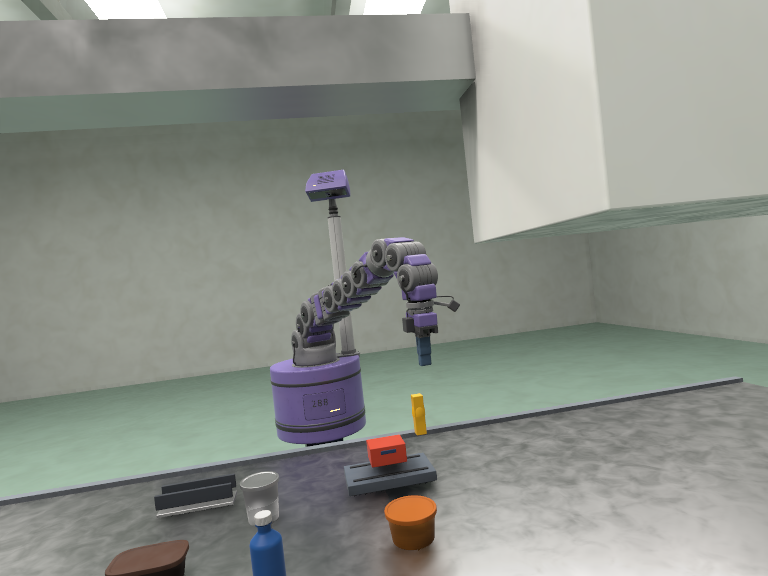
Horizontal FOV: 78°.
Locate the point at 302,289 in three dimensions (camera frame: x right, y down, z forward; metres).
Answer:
(-1.532, 0.028, 8.856)

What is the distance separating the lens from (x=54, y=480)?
4029mm

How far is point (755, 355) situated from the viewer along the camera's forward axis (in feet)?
18.601

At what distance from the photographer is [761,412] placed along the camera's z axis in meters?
1.411

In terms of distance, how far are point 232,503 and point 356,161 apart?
27.511ft

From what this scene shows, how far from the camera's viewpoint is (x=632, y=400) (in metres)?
1.655

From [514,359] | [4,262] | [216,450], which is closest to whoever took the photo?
[216,450]

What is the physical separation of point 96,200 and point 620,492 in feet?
30.625

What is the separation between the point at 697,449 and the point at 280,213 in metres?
8.252

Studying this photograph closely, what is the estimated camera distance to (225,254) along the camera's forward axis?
8625 mm

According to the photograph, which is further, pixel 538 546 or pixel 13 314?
pixel 13 314

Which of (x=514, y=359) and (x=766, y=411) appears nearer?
(x=766, y=411)

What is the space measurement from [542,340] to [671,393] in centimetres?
691.8

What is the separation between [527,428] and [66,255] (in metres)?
9.032

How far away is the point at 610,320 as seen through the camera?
30.835ft

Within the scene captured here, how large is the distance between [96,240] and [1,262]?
5.061 feet

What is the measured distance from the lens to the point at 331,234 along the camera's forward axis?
6.035 feet

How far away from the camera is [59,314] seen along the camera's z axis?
26.826ft

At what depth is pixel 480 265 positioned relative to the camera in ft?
30.937

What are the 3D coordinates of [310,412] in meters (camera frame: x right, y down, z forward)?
(-0.256, 0.433, 1.639)

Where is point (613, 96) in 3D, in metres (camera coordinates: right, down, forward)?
(0.133, -0.111, 0.272)

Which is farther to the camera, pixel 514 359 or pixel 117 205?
pixel 117 205

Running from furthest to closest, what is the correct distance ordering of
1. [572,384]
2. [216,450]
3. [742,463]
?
1. [572,384]
2. [216,450]
3. [742,463]
